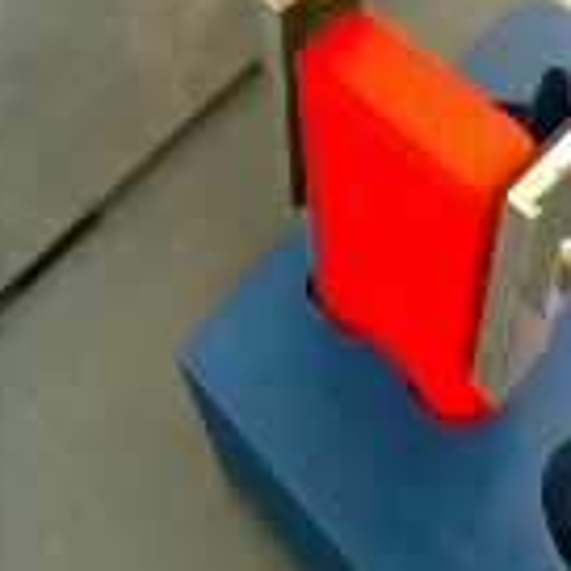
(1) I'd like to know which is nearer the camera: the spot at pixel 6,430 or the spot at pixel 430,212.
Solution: the spot at pixel 430,212
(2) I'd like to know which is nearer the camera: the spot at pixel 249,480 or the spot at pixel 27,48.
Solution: the spot at pixel 249,480
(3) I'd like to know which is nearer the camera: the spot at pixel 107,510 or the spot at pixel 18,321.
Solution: the spot at pixel 107,510
